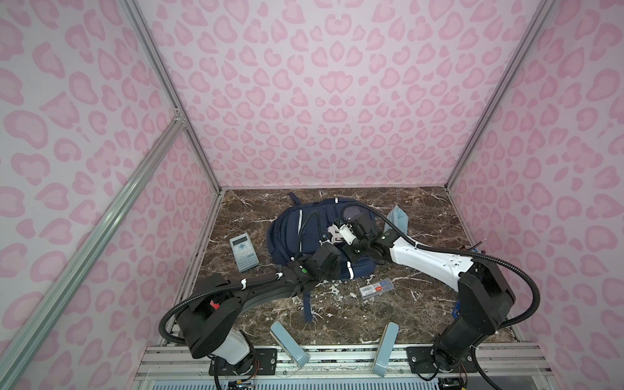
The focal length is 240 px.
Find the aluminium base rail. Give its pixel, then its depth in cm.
(352, 368), 73.7 cm
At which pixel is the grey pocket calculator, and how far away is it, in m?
(246, 257), 0.970 m
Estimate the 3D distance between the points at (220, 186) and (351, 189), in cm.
67.8
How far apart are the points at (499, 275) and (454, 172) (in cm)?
82.8
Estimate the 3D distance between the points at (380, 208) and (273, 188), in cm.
53.8
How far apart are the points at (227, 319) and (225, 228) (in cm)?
70.7
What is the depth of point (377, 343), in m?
0.784
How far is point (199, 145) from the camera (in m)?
1.053
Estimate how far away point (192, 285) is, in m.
0.926
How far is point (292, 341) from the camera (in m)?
0.748
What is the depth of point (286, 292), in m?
0.583
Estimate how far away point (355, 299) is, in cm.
87.4
